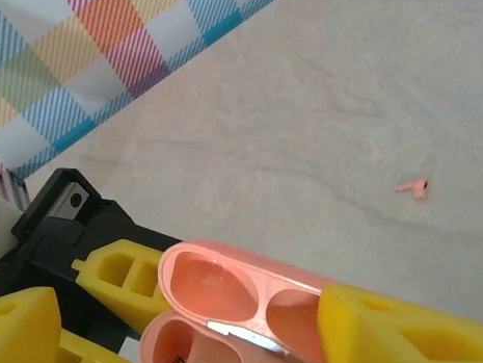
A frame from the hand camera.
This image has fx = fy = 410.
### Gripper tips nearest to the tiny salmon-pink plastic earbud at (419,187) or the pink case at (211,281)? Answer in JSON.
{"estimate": "pink case"}

